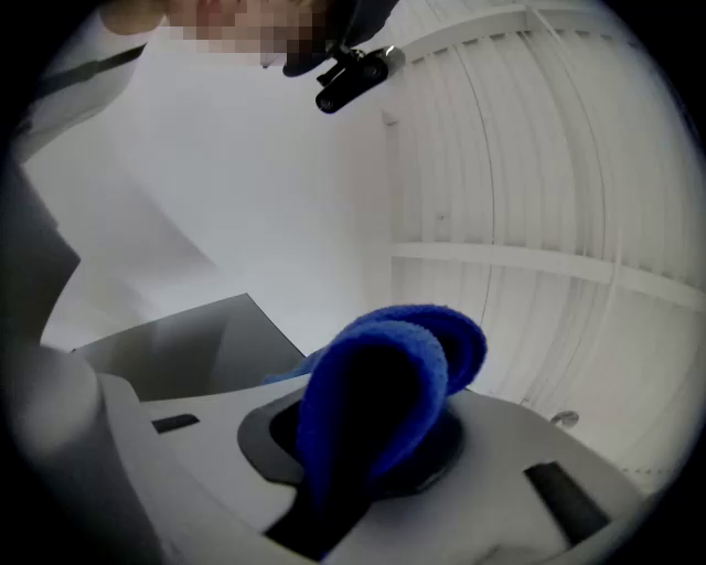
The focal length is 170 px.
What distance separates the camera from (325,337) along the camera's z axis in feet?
3.386

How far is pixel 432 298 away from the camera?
1.320 m

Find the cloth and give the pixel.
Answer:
(381, 393)

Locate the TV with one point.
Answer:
(181, 348)
